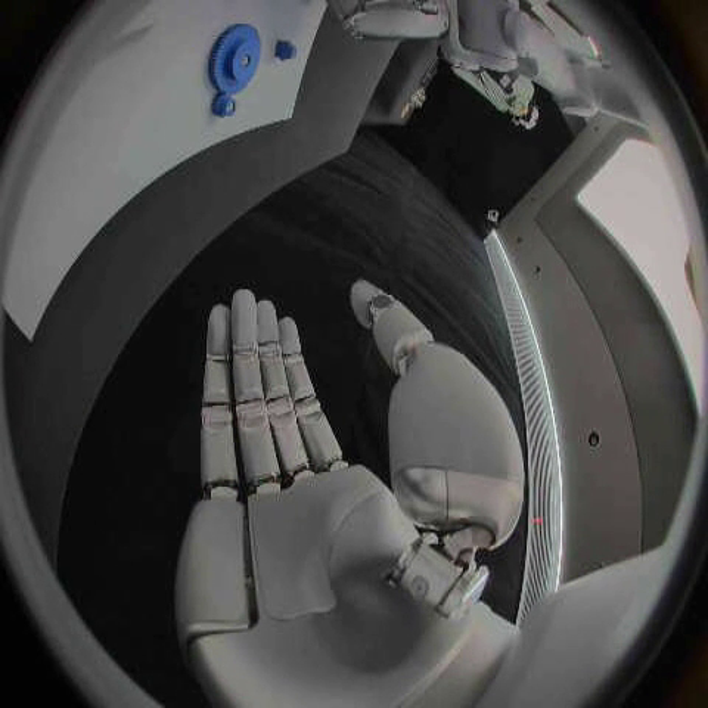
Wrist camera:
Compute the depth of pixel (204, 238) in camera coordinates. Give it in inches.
~9.1 in.
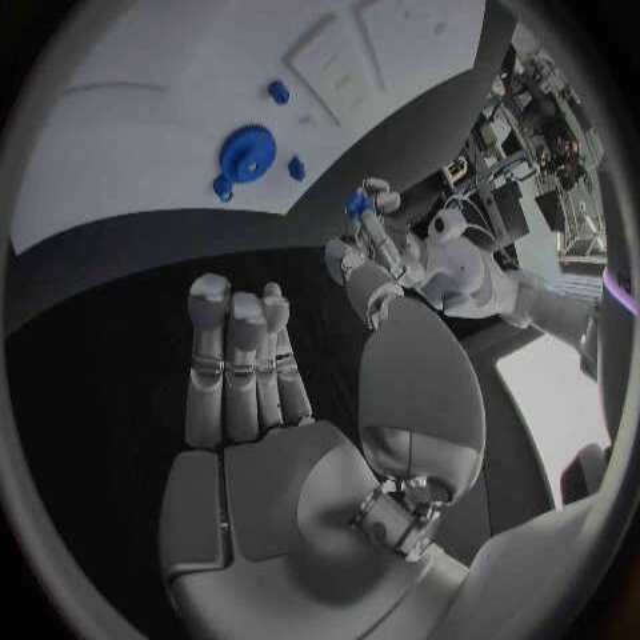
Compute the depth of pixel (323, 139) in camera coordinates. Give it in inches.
~7.5 in.
